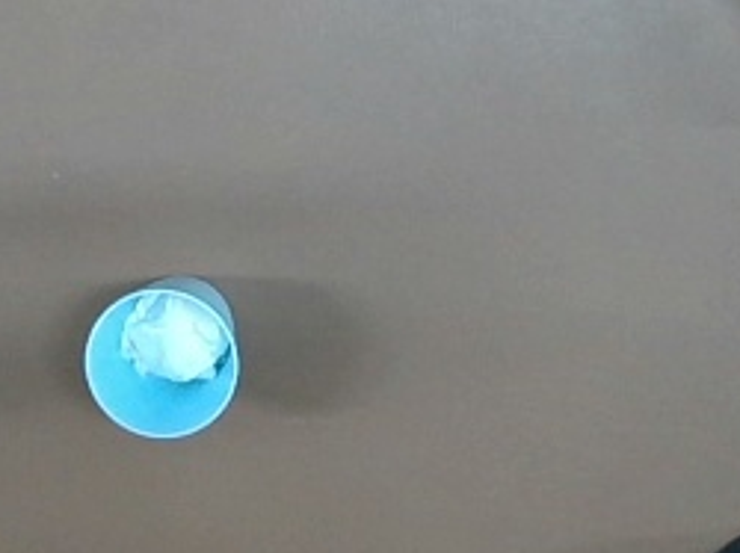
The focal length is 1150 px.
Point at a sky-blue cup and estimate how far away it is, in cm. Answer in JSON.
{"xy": [149, 406], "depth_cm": 60.4}
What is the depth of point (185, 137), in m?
0.63
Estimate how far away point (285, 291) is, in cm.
64.2
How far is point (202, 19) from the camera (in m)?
0.62
